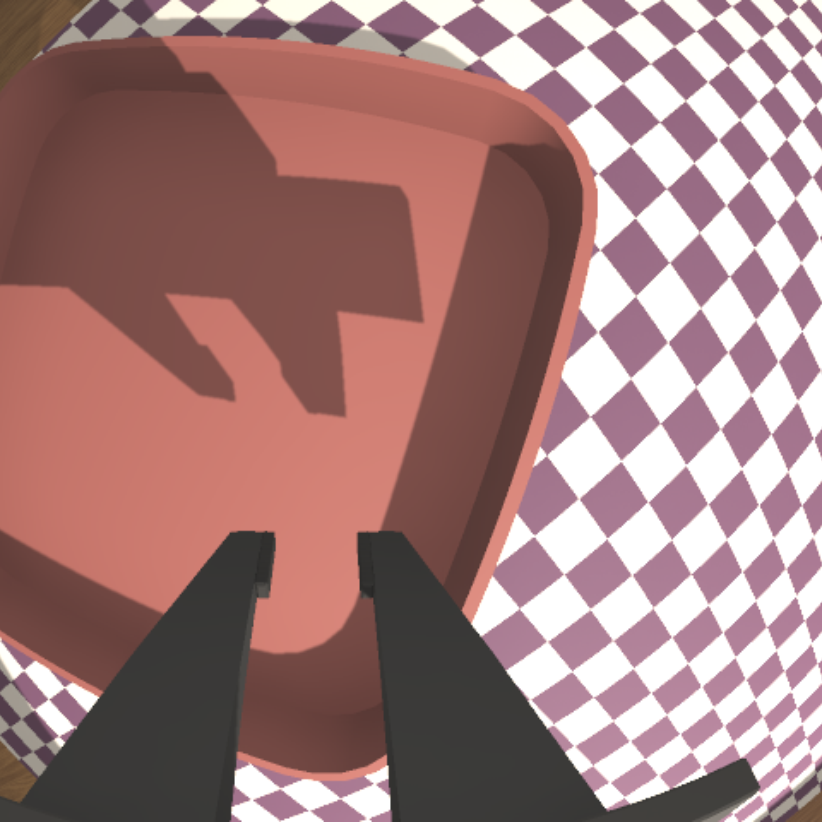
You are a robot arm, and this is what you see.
Input: What is the fingertip distance to the surface at (257, 192)?
Output: 9.0 centimetres.
Input: How far do I need to slide sideways to line up with the tray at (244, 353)?
Output: 2.0 centimetres to the left.
Input: How far from the tips of my gripper is the surface at (345, 72)?
Output: 10.6 centimetres.
Input: How far forward must the end effector still travel before its fingertips come level with the tray?
Output: 4.2 centimetres.
